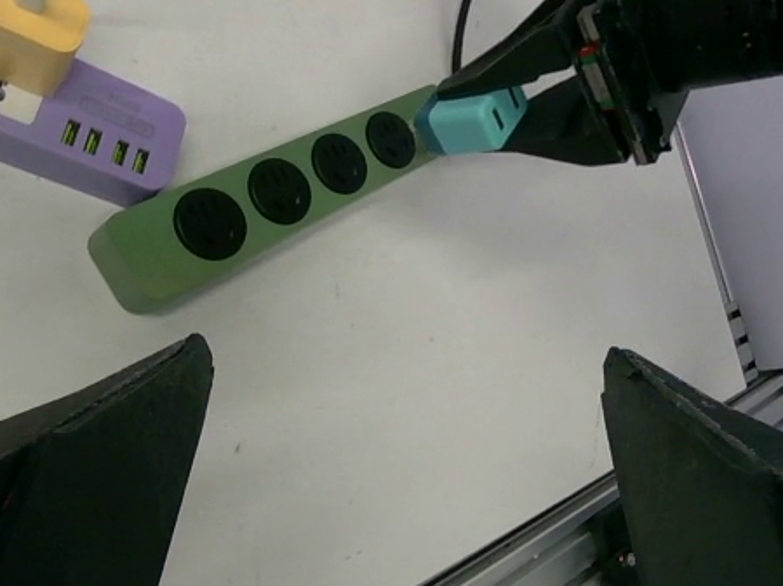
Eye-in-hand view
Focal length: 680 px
(1) If the gripper moves right in the camera's view, relative to the green power strip is it heading away from it or toward it?
Solution: away from it
(2) If x runs from the photo's left edge rightward, is the plug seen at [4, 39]'s x minus the green power strip's x positive?
Solution: no
(3) On the horizontal interval spanning the centers of the teal charger and the plug, which end, left or right, is the teal charger at?
Solution: right
